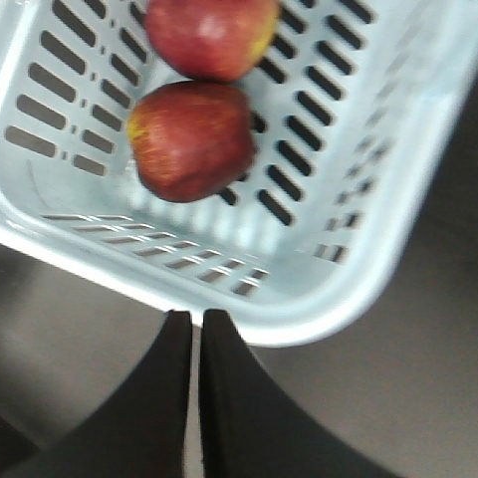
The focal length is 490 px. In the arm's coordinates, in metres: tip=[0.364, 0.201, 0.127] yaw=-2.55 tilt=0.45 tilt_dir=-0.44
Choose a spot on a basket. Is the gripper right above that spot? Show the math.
Basket: at (358, 87)
Where the gripper would land: (244, 297)
Error right in the picture ~ 0.058 m
Error up in the picture ~ 0.127 m
Picture right, in the arm's axes = (cos(yaw), sin(yaw)) = (cos(-2.55), sin(-2.55)) = (-0.830, -0.558)
Picture up, in the arm's axes = (-sin(yaw), cos(yaw)) = (0.558, -0.830)
Move = error right * picture right + error up * picture up = 0.058 * (-0.830, -0.558) + 0.127 * (0.558, -0.830) = (0.023, -0.138) m
Goal = tip + move = (0.364, 0.201) + (0.023, -0.138) = (0.387, 0.063) m
Length of the move = sqrt(0.023**2 + (-0.138)**2) = 0.140 m
Lined up (within 0.02 m)? 0.140 >= 0.02, so no
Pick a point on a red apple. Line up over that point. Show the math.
Red apple: at (214, 40)
Where the gripper would land: (244, 297)
Error right in the picture ~ -0.029 m
Error up in the picture ~ 0.141 m
Picture right, in the arm's axes = (cos(yaw), sin(yaw)) = (cos(-2.55), sin(-2.55)) = (-0.830, -0.558)
Picture up, in the arm's axes = (-sin(yaw), cos(yaw)) = (0.558, -0.830)
Move = error right * picture right + error up * picture up = -0.029 * (-0.830, -0.558) + 0.141 * (0.558, -0.830) = (0.103, -0.101) m
Goal = tip + move = (0.364, 0.201) + (0.103, -0.101) = (0.467, 0.100) m
Length of the move = sqrt(0.103**2 + (-0.101)**2) = 0.144 m
Lined up already (within 0.02 m)? 0.144 >= 0.02, so no
